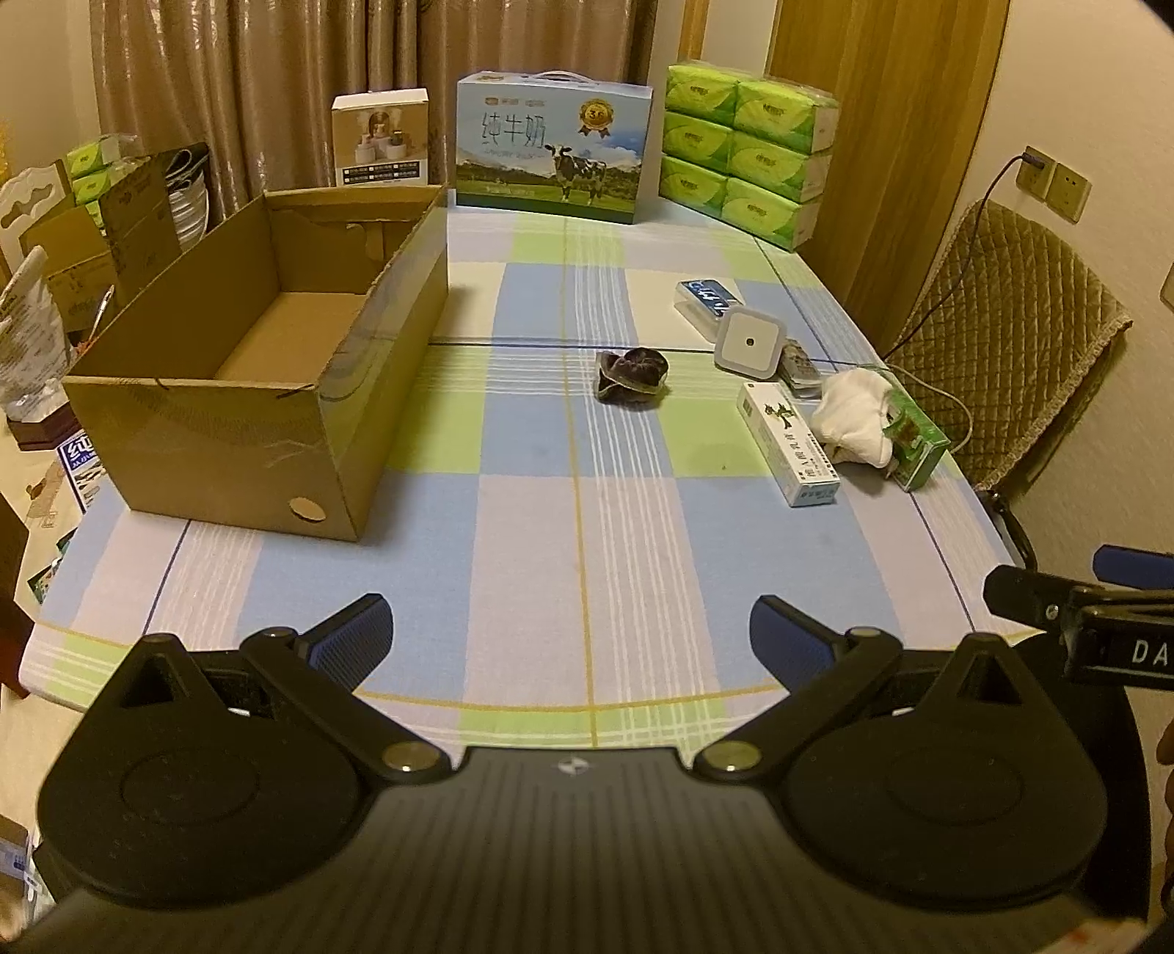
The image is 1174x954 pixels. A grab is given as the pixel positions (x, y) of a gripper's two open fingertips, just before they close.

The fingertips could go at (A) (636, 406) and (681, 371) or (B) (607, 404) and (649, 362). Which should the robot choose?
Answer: B

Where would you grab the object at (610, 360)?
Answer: [[583, 373], [674, 392]]

